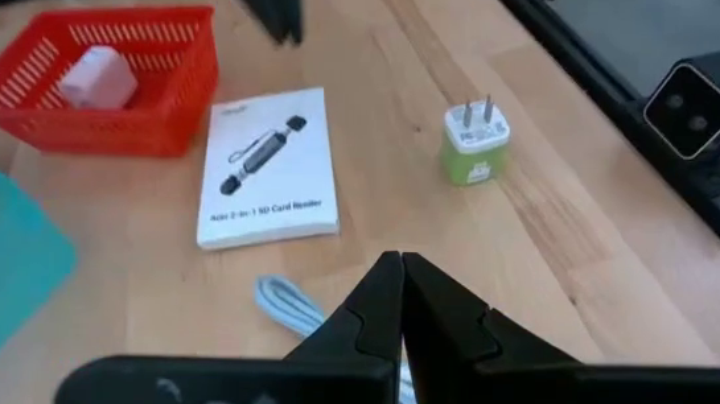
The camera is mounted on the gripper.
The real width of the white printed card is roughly 8.3 cm.
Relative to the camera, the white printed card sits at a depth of 27.5 cm.
